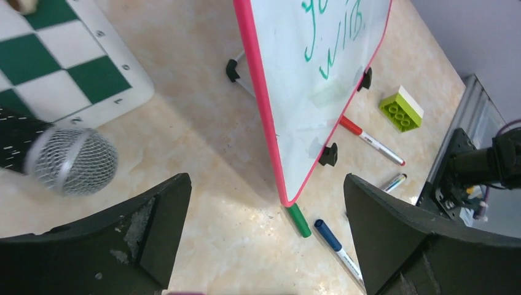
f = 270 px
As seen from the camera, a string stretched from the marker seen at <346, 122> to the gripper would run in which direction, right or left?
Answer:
Left.
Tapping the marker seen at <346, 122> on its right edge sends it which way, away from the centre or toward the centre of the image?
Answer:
Toward the centre.
